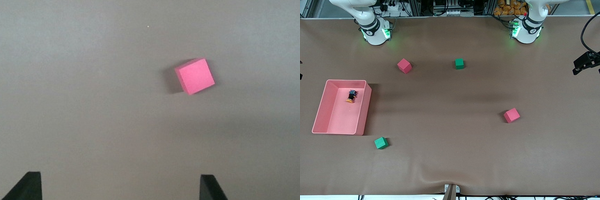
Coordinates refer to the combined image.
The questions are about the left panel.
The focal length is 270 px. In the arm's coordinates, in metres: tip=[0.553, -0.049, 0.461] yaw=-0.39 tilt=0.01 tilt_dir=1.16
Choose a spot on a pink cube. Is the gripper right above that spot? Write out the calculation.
Pink cube: pixel (195, 76)
Going straight down, the gripper lands at: (133, 99)
Gap right in the picture ≈ 0.130 m
Gap up in the picture ≈ 0.051 m
Picture right, in the arm's axes = (cos(yaw), sin(yaw)) = (cos(-0.39), sin(-0.39)) = (0.925, -0.380)
Picture up, in the arm's axes = (-sin(yaw), cos(yaw)) = (0.380, 0.925)
Move = gap right · picture right + gap up · picture up = 0.130 · (0.925, -0.380) + 0.051 · (0.380, 0.925) = (0.140, -0.002) m
New position = tip + move = (0.553, -0.049) + (0.140, -0.002) = (0.693, -0.051) m
Distance to move = √(0.140² + (-0.002)²) = 0.140 m
Lined up (within 0.02 m)? 0.140 ≥ 0.02, so no
